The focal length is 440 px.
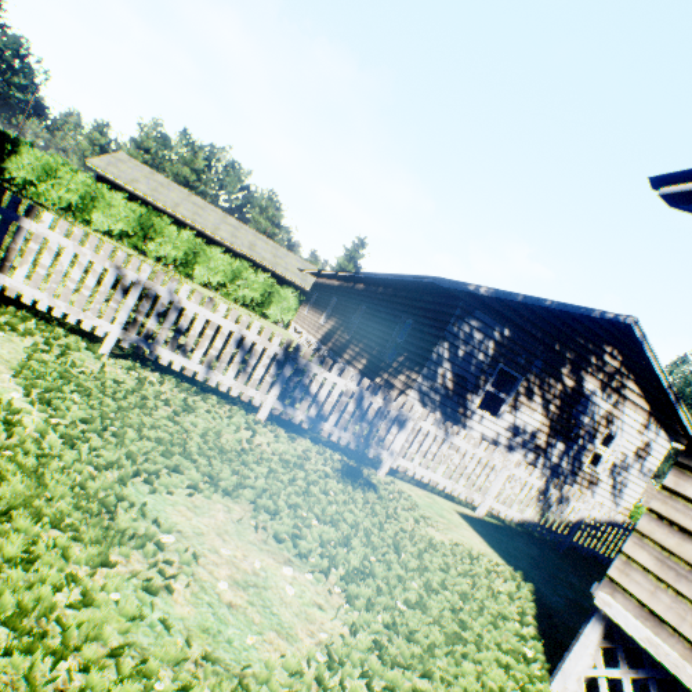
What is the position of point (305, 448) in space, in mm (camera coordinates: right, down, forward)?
(-631, 1646, 6986)

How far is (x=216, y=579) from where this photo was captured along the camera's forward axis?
9.91 ft

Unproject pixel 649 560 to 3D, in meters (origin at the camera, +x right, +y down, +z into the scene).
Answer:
(2.61, 1.84, 3.60)

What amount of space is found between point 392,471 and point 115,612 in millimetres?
6815

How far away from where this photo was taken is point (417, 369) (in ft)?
41.0

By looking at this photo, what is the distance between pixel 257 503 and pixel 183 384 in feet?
10.4

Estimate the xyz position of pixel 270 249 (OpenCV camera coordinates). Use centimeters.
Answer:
(-623, -790, 3745)

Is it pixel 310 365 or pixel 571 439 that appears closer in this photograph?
pixel 310 365

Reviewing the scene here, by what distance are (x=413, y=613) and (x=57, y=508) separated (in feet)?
9.91

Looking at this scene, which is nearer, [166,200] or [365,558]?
[365,558]

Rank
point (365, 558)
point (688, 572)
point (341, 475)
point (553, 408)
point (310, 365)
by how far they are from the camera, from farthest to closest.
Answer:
point (553, 408)
point (310, 365)
point (341, 475)
point (365, 558)
point (688, 572)

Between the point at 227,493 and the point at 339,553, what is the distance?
1234 mm

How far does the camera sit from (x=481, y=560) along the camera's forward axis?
6.16m

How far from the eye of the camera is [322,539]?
167 inches

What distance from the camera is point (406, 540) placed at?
545 cm

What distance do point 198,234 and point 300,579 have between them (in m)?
33.2

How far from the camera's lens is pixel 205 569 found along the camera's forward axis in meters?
3.06

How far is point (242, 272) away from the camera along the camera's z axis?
31337mm

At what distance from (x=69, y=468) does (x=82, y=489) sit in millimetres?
260

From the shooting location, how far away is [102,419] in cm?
436

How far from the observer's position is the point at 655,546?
3.62 m

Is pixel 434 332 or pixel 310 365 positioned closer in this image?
pixel 310 365

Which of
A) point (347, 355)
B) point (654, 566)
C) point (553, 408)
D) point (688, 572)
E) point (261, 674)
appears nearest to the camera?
point (261, 674)
